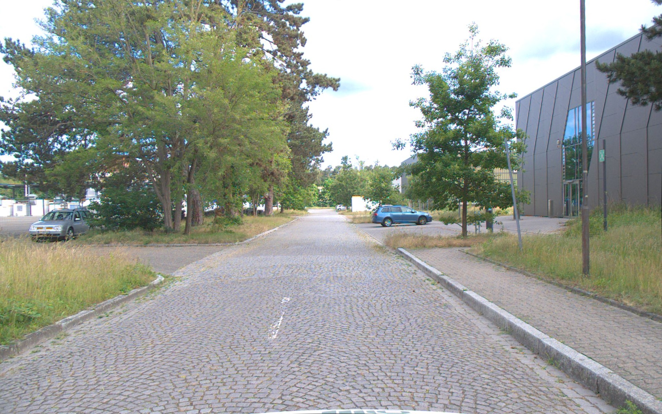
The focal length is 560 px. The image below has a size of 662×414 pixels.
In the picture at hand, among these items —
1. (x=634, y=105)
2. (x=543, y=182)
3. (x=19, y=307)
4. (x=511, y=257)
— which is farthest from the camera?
(x=543, y=182)

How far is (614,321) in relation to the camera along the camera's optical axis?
6.75 metres

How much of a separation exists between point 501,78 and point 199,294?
13.6m

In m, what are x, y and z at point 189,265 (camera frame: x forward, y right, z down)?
(15.97, -4.21, 1.69)

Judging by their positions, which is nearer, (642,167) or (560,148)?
(642,167)

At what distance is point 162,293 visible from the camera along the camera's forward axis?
36.3ft

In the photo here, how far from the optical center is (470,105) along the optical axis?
20212 millimetres

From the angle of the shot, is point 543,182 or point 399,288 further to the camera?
point 543,182

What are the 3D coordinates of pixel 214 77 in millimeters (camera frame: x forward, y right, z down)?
(22560, -4937, -4880)

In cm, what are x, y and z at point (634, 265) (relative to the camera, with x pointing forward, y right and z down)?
(879, 470, 92)

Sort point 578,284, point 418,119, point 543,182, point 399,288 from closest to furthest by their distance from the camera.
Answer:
point 578,284, point 399,288, point 418,119, point 543,182

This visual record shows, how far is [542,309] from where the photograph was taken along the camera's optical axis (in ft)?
25.5

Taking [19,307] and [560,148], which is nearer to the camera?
[19,307]

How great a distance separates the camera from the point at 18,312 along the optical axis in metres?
7.15

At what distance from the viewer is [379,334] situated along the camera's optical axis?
268 inches

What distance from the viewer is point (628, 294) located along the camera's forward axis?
25.9 ft

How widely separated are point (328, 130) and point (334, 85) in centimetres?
2566

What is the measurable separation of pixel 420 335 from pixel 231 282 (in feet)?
19.6

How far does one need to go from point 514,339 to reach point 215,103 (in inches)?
662

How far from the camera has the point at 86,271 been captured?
962 cm

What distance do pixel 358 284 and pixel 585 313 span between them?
4.80m

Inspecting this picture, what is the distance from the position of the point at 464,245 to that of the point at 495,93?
19.7 feet

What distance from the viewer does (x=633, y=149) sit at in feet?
103
